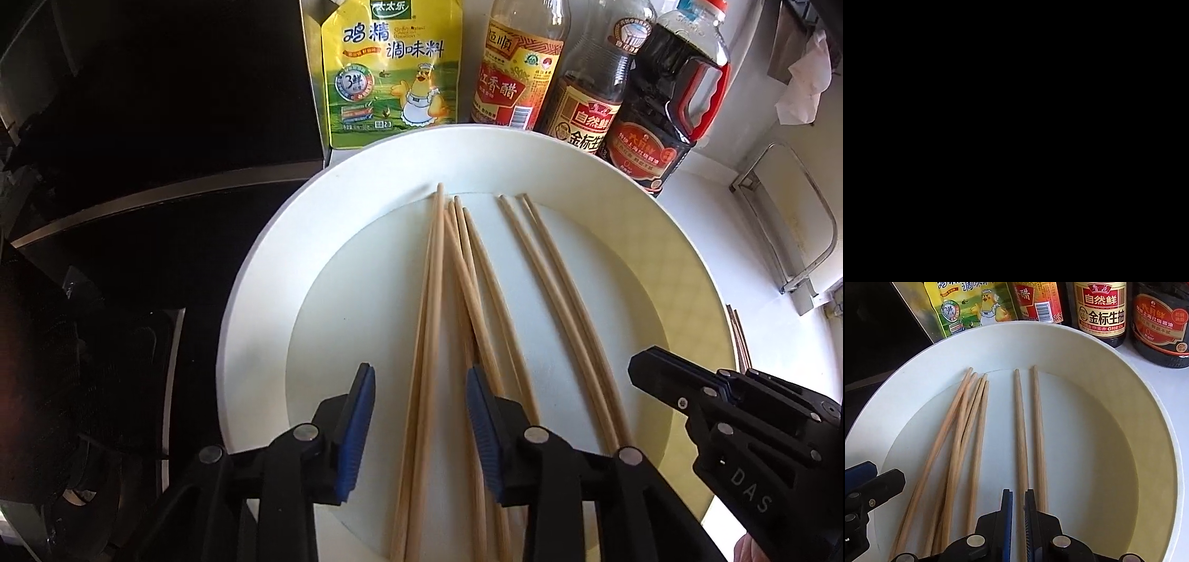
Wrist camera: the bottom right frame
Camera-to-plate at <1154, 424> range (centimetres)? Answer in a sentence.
The plate at <1154, 424> sits about 12.1cm away.

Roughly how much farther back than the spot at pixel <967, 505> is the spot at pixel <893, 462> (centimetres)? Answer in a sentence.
The spot at pixel <893, 462> is farther by 4.9cm.

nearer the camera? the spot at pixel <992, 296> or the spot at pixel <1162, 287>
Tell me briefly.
Looks like the spot at pixel <1162, 287>.

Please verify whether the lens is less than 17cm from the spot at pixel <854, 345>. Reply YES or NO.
NO

